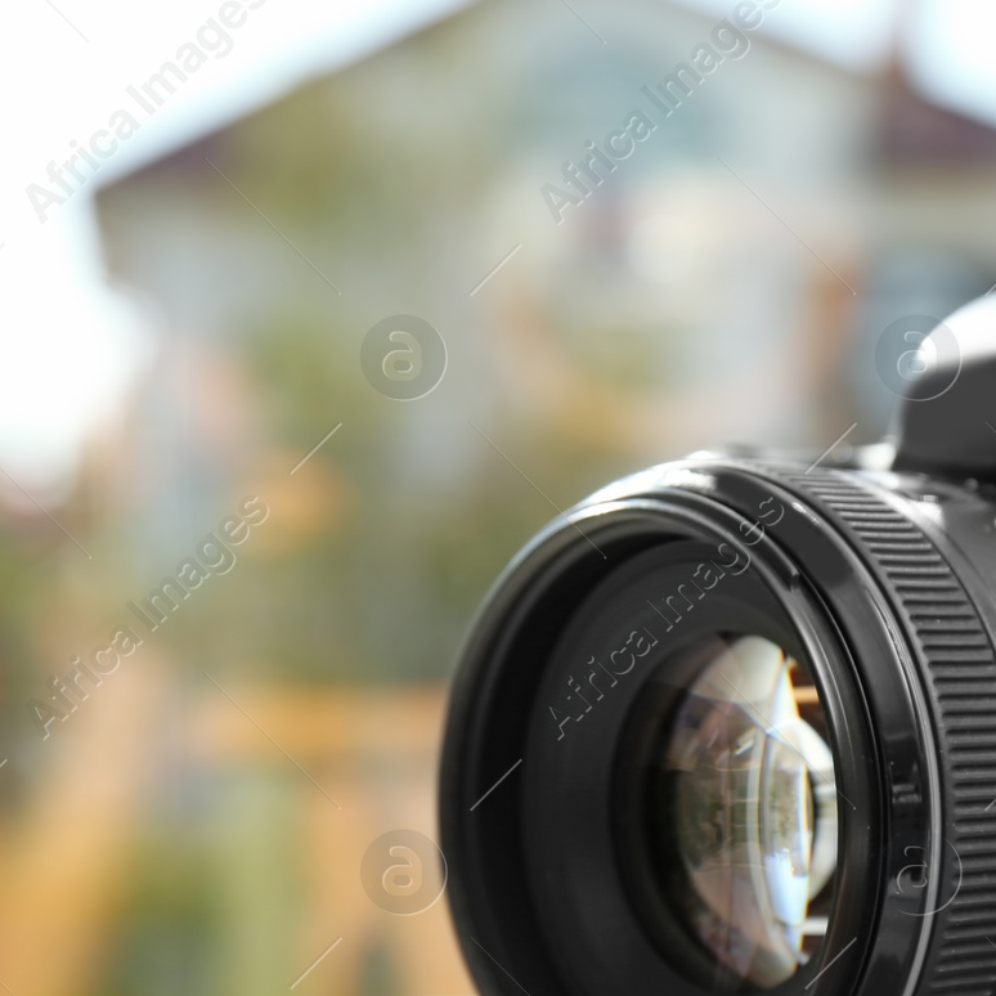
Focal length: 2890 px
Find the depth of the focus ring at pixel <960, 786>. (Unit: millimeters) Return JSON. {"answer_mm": 338}
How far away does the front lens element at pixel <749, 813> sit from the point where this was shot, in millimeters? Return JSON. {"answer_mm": 362}
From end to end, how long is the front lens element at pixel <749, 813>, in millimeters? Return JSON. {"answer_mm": 44}
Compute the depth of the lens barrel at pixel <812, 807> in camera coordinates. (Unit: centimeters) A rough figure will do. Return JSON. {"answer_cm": 35}
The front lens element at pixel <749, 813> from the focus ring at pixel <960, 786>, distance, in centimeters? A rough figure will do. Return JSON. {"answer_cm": 3}
